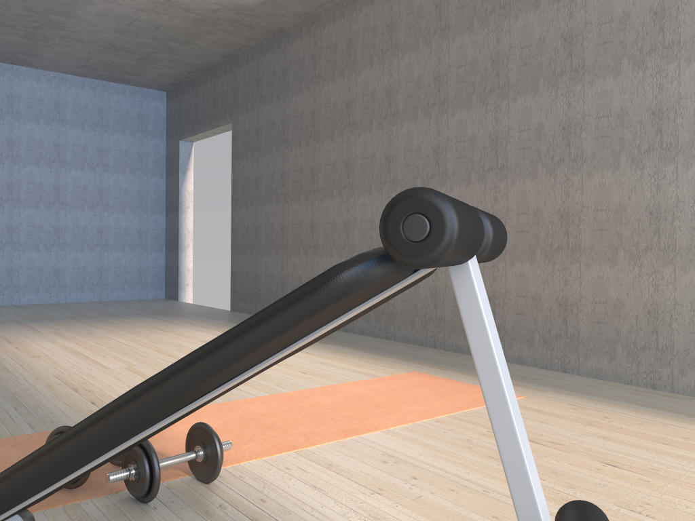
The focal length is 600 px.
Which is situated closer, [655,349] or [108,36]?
[655,349]

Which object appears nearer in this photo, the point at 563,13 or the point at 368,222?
the point at 563,13

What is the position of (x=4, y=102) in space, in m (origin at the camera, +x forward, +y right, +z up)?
(6.87, -3.92, 1.81)

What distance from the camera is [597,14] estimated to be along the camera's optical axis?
3.25 meters

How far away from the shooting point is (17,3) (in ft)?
17.0

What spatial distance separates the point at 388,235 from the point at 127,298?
25.5 ft

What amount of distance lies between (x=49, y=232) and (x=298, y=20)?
4024 mm

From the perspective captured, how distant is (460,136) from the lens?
4011mm

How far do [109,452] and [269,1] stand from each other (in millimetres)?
4781

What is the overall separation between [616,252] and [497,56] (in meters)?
1.45

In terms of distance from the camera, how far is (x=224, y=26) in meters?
5.65

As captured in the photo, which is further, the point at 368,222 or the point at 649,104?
the point at 368,222

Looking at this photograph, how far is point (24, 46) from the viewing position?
20.6ft

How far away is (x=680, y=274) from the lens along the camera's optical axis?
292 centimetres

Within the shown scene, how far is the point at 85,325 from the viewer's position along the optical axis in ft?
17.0

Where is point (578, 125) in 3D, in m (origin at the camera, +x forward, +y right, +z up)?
(3.34, 1.28, 0.75)

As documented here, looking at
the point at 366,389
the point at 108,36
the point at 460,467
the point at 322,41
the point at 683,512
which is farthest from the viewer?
the point at 108,36

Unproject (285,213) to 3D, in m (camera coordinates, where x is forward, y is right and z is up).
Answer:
(5.72, -0.59, 0.45)

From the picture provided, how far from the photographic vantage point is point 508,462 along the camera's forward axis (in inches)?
29.3

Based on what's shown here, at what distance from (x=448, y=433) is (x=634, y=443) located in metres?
0.66

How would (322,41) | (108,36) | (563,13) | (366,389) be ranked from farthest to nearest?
(108,36) > (322,41) > (563,13) > (366,389)

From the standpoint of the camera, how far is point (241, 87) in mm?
6390

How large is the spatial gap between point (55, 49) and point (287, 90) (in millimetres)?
2669
